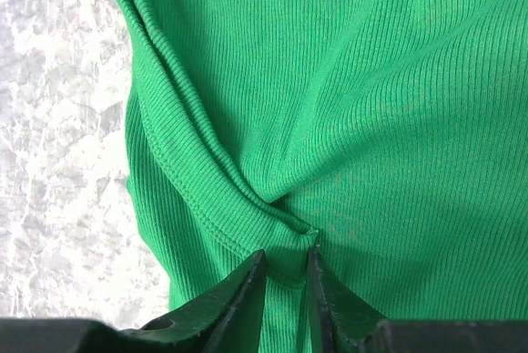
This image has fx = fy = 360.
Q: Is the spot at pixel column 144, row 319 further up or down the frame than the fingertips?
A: The spot at pixel column 144, row 319 is further down in the frame.
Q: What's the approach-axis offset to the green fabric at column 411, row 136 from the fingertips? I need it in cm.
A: 0.9 centimetres ahead.
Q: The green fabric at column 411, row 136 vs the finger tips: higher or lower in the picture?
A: The green fabric at column 411, row 136 is higher in the picture.
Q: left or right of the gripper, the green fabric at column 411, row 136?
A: That's right.
